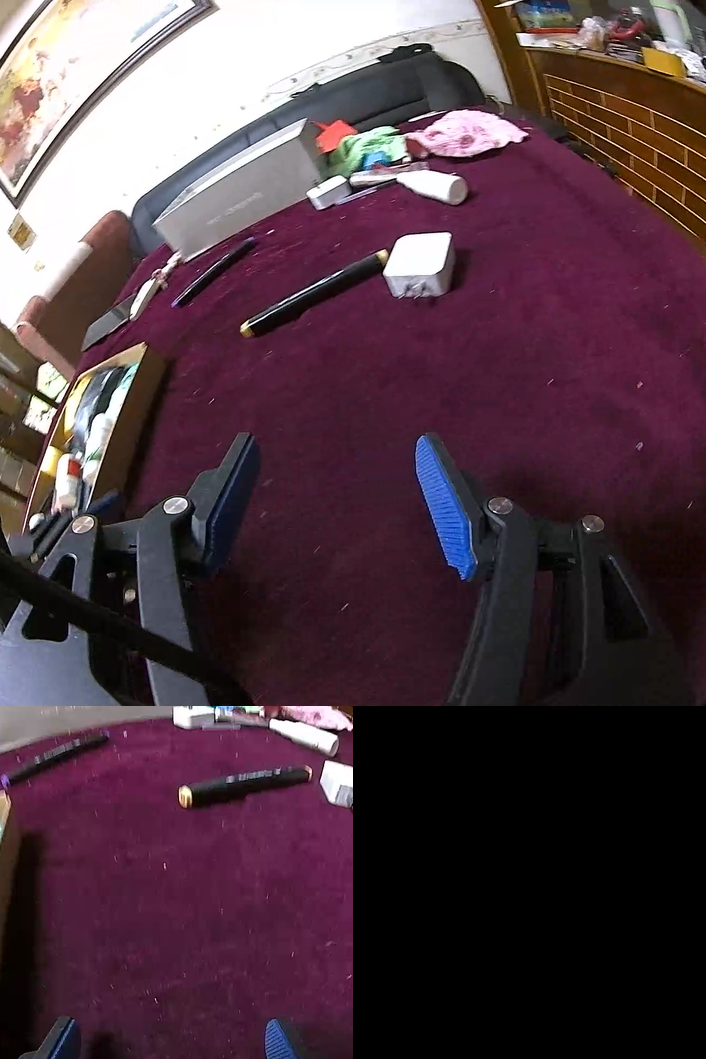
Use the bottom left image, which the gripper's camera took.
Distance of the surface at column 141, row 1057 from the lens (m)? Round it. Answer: The depth is 0.12 meters.
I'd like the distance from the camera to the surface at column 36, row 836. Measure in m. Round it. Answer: About 0.23 meters.
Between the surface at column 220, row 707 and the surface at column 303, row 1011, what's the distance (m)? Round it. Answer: roughly 0.48 meters
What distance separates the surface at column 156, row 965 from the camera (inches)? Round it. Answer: Somewhere near 6 inches.
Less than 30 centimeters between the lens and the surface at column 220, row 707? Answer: no
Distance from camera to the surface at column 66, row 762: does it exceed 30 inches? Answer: no
